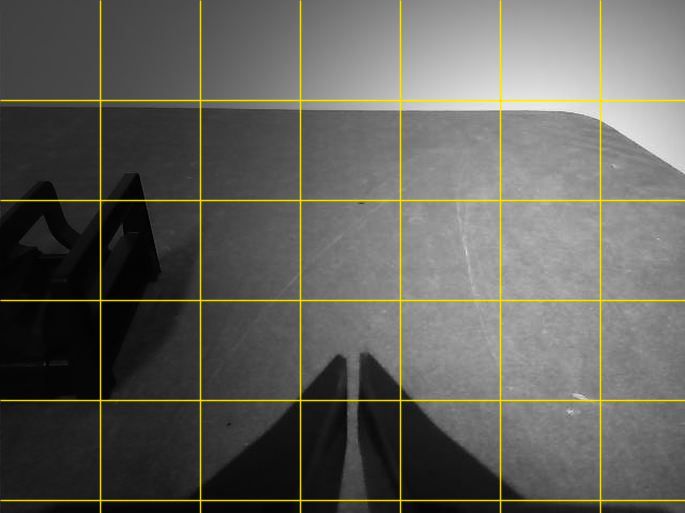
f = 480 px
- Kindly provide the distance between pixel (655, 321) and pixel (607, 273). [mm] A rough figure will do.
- About 57 mm apart.
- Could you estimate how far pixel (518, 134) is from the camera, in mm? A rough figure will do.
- Its depth is about 651 mm.
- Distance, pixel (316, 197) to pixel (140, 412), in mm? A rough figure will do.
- Straight line: 268 mm.
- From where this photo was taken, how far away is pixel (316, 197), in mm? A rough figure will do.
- Around 468 mm.
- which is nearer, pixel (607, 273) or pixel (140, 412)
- Pixel (140, 412), by the look of it.
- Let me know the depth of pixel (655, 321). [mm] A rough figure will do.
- The camera is 332 mm from pixel (655, 321).
